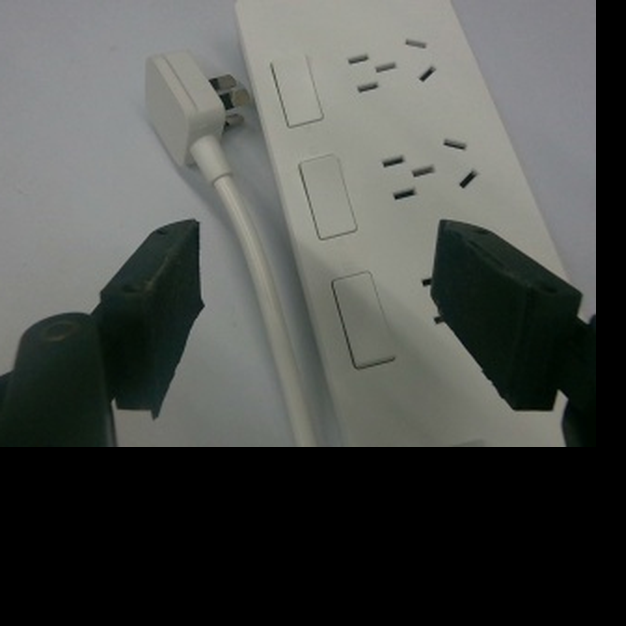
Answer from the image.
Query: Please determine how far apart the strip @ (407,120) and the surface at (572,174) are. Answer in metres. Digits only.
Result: 0.08
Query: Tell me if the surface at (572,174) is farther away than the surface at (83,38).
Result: No.
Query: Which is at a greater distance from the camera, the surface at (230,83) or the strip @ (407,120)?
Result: surface at (230,83)
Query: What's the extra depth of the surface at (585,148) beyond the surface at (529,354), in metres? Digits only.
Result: 0.10
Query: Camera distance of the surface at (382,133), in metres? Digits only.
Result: 0.15
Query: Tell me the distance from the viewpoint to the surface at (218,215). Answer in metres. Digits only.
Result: 0.17
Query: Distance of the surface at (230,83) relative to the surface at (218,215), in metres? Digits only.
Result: 0.06
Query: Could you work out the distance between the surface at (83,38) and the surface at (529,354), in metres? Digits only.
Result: 0.22
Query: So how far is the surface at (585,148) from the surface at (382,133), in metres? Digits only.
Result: 0.09
